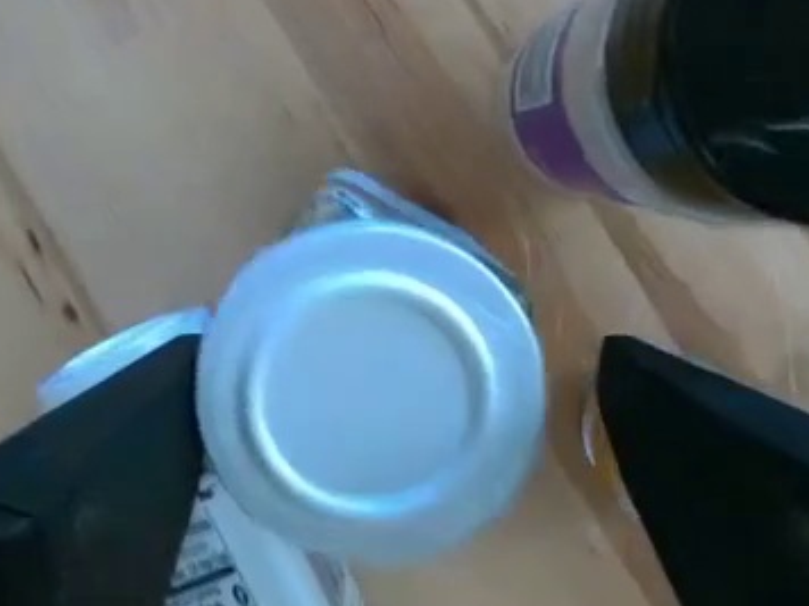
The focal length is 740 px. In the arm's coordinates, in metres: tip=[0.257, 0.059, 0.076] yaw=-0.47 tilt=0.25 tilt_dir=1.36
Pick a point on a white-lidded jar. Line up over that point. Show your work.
White-lidded jar: pixel (373, 393)
Going straight down, the gripper lands at: (412, 366)
Gap right in the picture ≈ -0.005 m
Gap up in the picture ≈ 0.002 m
Picture right, in the arm's axes = (cos(yaw), sin(yaw)) = (cos(-0.47), sin(-0.47)) = (0.892, -0.453)
Picture up, in the arm's axes = (-sin(yaw), cos(yaw)) = (0.453, 0.892)
Move = gap right * picture right + gap up * picture up = -0.005 * (0.892, -0.453) + 0.002 * (0.453, 0.892) = (-0.004, 0.004) m
Goal = tip + move = (0.257, 0.059) + (-0.004, 0.004) = (0.253, 0.063) m
Length of the move = sqrt((-0.004)^2 + 0.004^2) = 0.006 m
Lined up before the move (within 0.02 m)? 0.006 < 0.02, so yes
